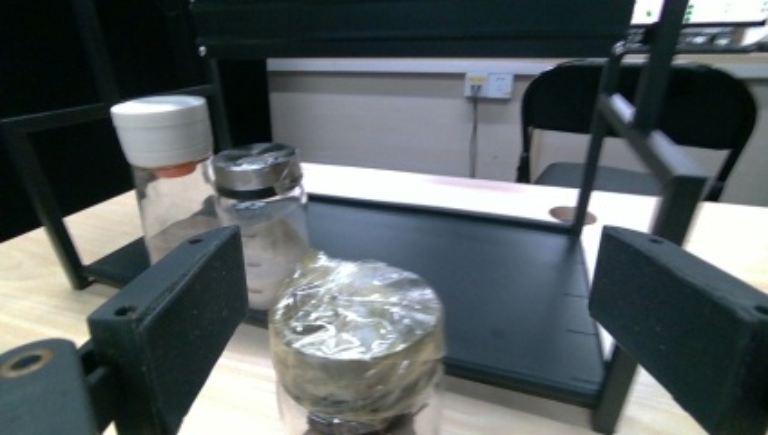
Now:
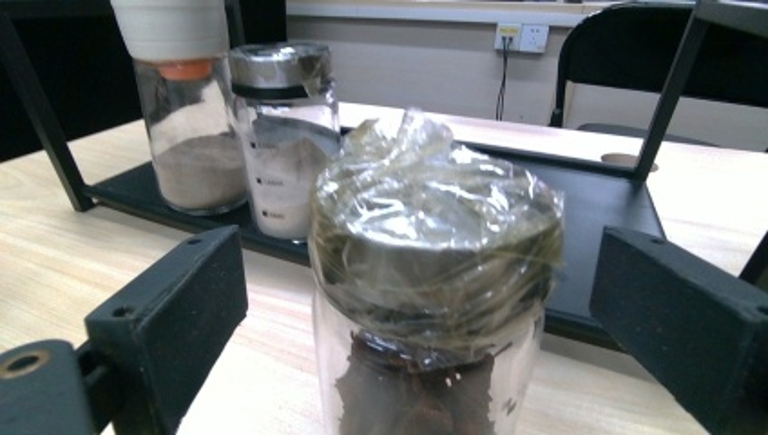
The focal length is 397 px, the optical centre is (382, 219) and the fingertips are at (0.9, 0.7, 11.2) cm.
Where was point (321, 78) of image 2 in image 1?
[289, 179]
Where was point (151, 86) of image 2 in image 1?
[146, 185]
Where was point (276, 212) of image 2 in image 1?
[255, 289]
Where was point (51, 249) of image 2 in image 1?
[54, 329]
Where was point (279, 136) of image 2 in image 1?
[257, 221]
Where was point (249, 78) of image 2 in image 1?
[229, 183]
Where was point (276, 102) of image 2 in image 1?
[252, 200]
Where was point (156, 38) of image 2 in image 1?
[151, 150]
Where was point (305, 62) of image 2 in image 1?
[275, 168]
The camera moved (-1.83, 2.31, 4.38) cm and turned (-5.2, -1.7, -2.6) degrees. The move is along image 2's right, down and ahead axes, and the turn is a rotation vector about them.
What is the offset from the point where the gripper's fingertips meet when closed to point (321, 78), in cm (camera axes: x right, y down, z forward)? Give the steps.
Match in image 1: (289, 179)
Lens distortion: small
With the camera's turn undone = (289, 179) rotated by (5.2, 1.7, 2.6) degrees = (303, 139)
Disparity in y = 139 - 78 = 61 px
Pixels from centre = 139 - 219 = -80 px
Depth = (focal length × move down - pixels from centre × move ahead) / disparity = (397 × 2.31 - (-80) × 4.38) / 61 = (917.07 - (-350.4)) / 61 = 1267.47 / 61 = 20.8 cm
Right of the camera = (x - centre x) × depth / focal length = (321 - 382) × 20.8 / 397 = -3.2 cm
Down from the camera = (y - centre y) × depth / focal length = (78 - 219) × 20.8 / 397 = -7.4 cm
Offset = (right, down, depth) - fingertips = (-3.2, -7.4, 20.8) - (0.9, 0.7, 11.2) = (-4.1, -8.1, 9.6) cm
Between the fingers? no
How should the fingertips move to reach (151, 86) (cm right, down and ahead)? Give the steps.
Match in image 1: (146, 185)
Lens distortion: small
With the camera's turn undone = (146, 185) rotated by (5.2, 1.7, 2.6) degrees = (161, 139)
Disparity in y = 139 - 86 = 53 px
Pixels from centre = 139 - 219 = -80 px
Depth = (focal length × move down - pixels from centre × move ahead) / disparity = (397 × 2.31 - (-80) × 4.38) / 53 = (917.07 - (-350.4)) / 53 = 1267.47 / 53 = 23.9 cm
Right of the camera ≈ -14.1 cm
Down from the camera ≈ -8.1 cm
Offset = (right, down, depth) - fingertips = (-14.1, -8.1, 23.9) - (0.9, 0.7, 11.2) = (-15.0, -8.8, 12.7) cm
Between the fingers? no
